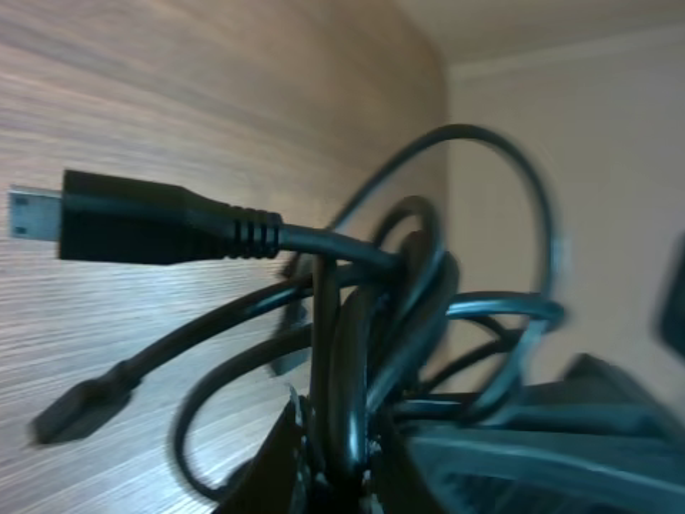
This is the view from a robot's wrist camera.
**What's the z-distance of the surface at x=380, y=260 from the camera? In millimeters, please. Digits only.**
111

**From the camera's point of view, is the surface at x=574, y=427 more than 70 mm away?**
Yes

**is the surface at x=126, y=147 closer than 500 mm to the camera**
Yes

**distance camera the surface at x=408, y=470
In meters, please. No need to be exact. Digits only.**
0.06

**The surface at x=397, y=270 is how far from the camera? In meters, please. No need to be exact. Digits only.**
0.11

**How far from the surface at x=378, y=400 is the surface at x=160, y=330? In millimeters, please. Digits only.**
251

